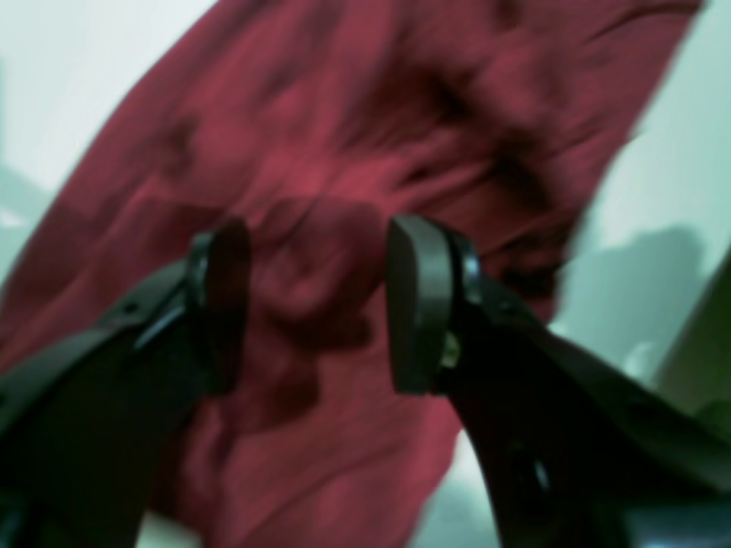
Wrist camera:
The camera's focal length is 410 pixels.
Out of the surface at (112, 55) and the surface at (131, 336), the one further from the camera is the surface at (112, 55).
Out of the surface at (508, 475) and the surface at (690, 81), the one further from the camera is the surface at (690, 81).
In camera coordinates, the surface at (33, 241) has a depth of 11.4 centimeters.
The range from the camera to the surface at (628, 65) is 23.6 centimeters.
Measured from the camera, the surface at (431, 311) is 8.6 centimeters away.
Measured point to point, the surface at (690, 81) and the surface at (112, 55) are 32.6 centimeters apart.
